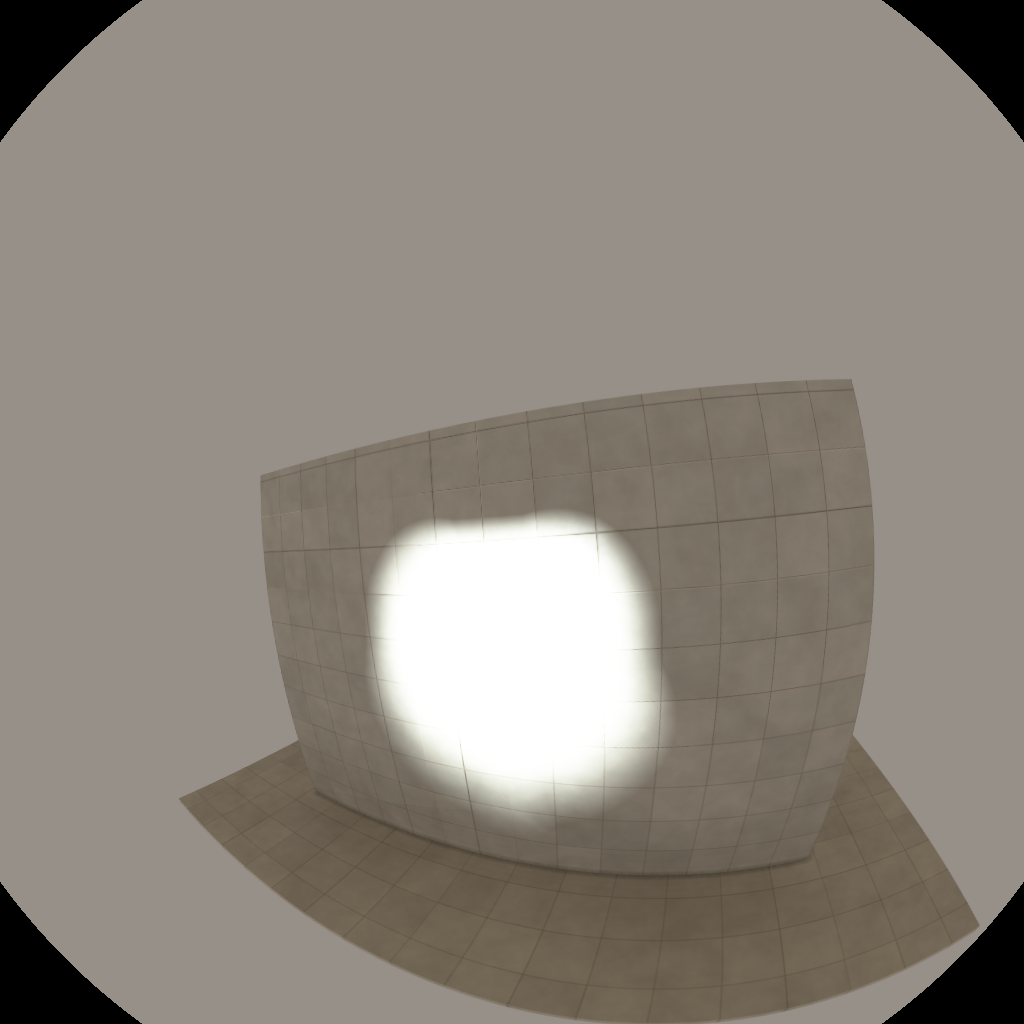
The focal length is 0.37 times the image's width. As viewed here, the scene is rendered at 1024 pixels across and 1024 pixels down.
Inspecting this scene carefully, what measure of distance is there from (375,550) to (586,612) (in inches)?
44.01

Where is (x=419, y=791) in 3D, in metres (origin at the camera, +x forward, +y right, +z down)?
(1.842, -0.565, 1.706)

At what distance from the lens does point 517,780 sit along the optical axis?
1626 millimetres

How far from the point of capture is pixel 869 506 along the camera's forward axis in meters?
1.095

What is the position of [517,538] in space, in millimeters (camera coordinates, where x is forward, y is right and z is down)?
(1637, 24, 114)

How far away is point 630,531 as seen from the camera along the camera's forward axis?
1.471 m

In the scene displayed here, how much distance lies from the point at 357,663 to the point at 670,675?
1.675 m

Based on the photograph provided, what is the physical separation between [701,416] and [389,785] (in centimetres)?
270.5

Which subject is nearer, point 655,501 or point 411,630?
point 655,501

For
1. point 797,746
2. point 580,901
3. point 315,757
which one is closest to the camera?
point 797,746

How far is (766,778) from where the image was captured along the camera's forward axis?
1.195m

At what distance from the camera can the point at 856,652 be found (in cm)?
109.0

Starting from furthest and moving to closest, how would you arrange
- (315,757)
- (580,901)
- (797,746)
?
(315,757)
(580,901)
(797,746)

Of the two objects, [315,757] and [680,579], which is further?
[315,757]

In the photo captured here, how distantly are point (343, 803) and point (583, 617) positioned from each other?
8.039 ft

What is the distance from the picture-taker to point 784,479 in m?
1.246

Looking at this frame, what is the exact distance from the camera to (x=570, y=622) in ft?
5.091

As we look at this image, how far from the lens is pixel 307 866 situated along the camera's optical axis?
1.387 meters

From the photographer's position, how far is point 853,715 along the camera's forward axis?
3.482ft

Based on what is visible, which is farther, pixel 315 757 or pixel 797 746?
pixel 315 757

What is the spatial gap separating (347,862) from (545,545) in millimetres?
2377

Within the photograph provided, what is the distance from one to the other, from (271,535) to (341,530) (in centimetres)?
73.8

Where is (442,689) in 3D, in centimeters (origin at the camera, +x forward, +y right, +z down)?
(177.0, -35.3, 90.2)
